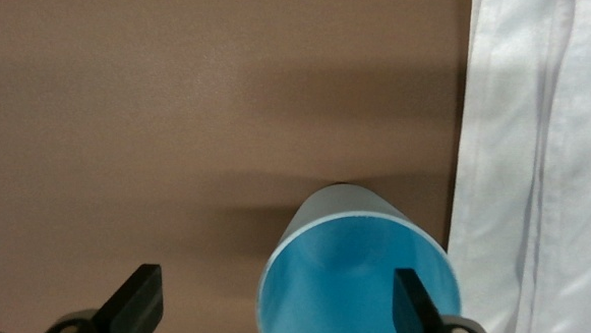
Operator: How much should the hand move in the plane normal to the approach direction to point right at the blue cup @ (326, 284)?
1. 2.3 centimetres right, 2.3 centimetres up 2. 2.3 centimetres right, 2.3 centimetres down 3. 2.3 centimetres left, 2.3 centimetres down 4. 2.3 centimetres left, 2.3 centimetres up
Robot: 2
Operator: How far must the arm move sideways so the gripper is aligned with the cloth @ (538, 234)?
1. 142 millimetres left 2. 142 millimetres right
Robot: 2
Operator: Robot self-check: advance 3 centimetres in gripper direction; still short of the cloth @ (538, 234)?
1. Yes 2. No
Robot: 1
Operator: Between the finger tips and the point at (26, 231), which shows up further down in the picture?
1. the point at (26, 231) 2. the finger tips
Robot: 2
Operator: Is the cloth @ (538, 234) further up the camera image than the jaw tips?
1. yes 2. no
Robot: 1
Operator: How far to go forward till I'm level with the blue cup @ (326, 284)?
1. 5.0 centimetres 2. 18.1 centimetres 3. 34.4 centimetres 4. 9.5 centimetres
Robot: 1
